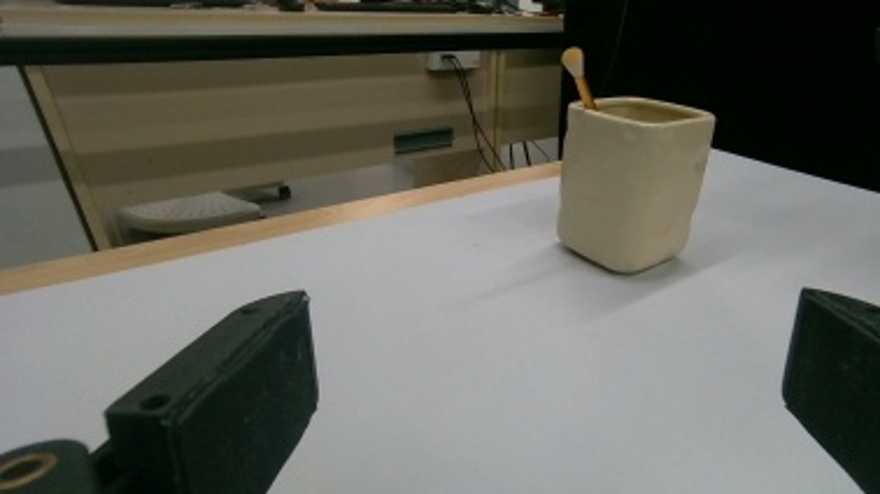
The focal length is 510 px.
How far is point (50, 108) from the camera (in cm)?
105.0
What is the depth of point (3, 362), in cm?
25.9
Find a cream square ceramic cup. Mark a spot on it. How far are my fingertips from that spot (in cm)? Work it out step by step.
Where the fingertips would meet: pixel (537, 313), depth ~ 11.4 cm
Cream square ceramic cup: pixel (636, 154), depth ~ 31.4 cm
Ahead = object depth - fingertip depth = 31.4 - 11.4 = 20.0 cm
Right of the fingertips ~ 7.9 cm
Down from the fingertips ~ -8.5 cm
Total distance = sqrt(ahead**2 + right**2 + down**2) = sqrt(20.0**2 + 7.9**2 + (-8.5)**2) = 23.1 cm
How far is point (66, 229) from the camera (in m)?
1.135
